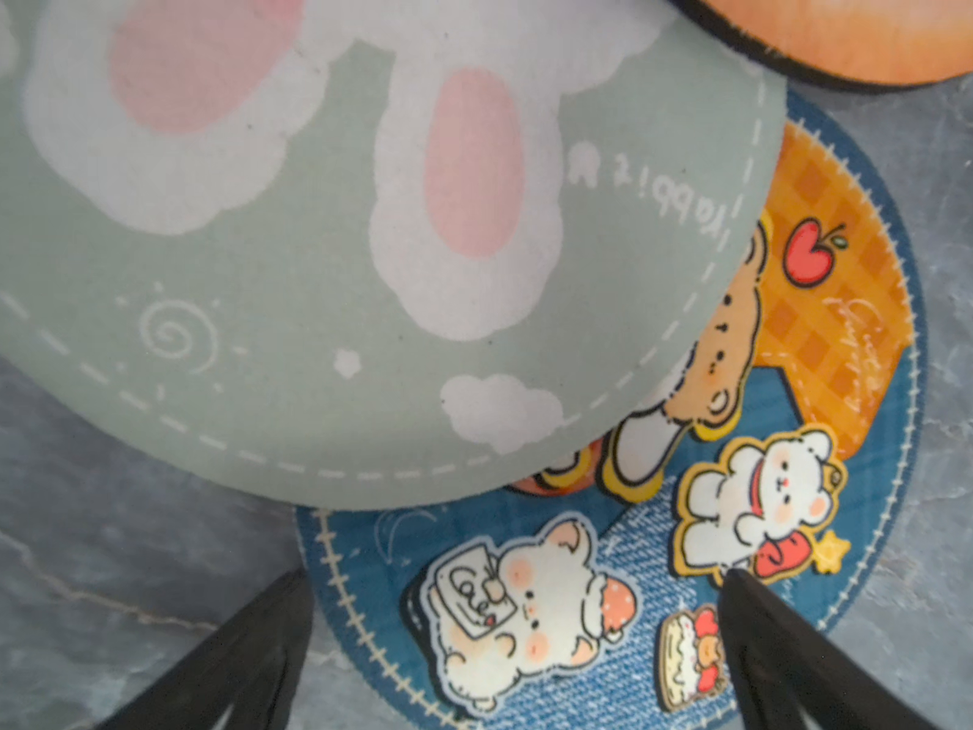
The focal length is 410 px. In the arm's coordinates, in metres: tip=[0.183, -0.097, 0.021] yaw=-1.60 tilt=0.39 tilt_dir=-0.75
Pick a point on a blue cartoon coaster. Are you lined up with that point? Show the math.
Blue cartoon coaster: at (609, 603)
Where the gripper would land: (490, 565)
Offset right in the image ≈ 0.033 m
Offset up in the image ≈ -0.016 m
Image right, in the arm's axes = (cos(yaw), sin(yaw)) = (cos(-1.60), sin(-1.60)) = (-0.029, -1.000)
Image up, in the arm's axes = (-sin(yaw), cos(yaw)) = (1.000, -0.029)
Move = offset right * image right + offset up * image up = 0.033 * (-0.029, -1.000) + (-0.016) * (1.000, -0.029) = (-0.017, -0.033) m
New position = tip + move = (0.183, -0.097) + (-0.017, -0.033) = (0.166, -0.130) m
Length of the move = sqrt((-0.017)^2 + (-0.033)^2) = 0.037 m
Lined up (within 0.02 m)? 0.037 >= 0.02, so no
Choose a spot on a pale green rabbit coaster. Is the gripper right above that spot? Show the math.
Pale green rabbit coaster: at (291, 285)
Where the gripper would land: (490, 565)
Offset right in the image ≈ -0.041 m
Offset up in the image ≈ 0.066 m
Image right, in the arm's axes = (cos(yaw), sin(yaw)) = (cos(-1.60), sin(-1.60)) = (-0.029, -1.000)
Image up, in the arm's axes = (-sin(yaw), cos(yaw)) = (1.000, -0.029)
Move = offset right * image right + offset up * image up = -0.041 * (-0.029, -1.000) + 0.066 * (1.000, -0.029) = (0.067, 0.039) m
New position = tip + move = (0.183, -0.097) + (0.067, 0.039) = (0.250, -0.058) m
Length of the move = sqrt(0.067^2 + 0.039^2) = 0.078 m
Lined up (within 0.02 m)? 0.078 >= 0.02, so no
